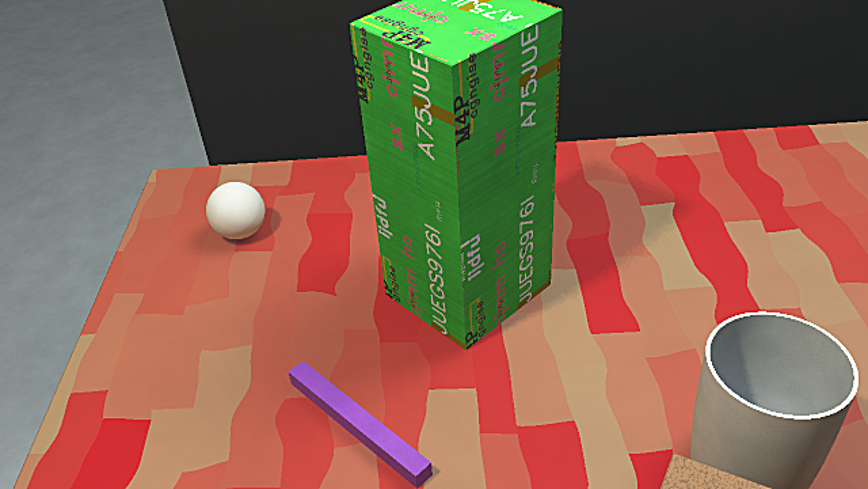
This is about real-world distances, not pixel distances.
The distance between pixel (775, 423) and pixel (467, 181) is 18.9 centimetres.
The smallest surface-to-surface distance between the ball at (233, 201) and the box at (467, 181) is 11.6 centimetres.
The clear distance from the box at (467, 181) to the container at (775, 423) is 13.4 centimetres.
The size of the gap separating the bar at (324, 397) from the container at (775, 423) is 13.7 centimetres.
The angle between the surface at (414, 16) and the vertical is 90°.
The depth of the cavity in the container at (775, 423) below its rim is 7.2 centimetres.
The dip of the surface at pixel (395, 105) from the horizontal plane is 90°.
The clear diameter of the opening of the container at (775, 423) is 6.4 centimetres.
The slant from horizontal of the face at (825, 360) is 90°.
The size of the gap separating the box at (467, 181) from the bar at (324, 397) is 7.9 centimetres.
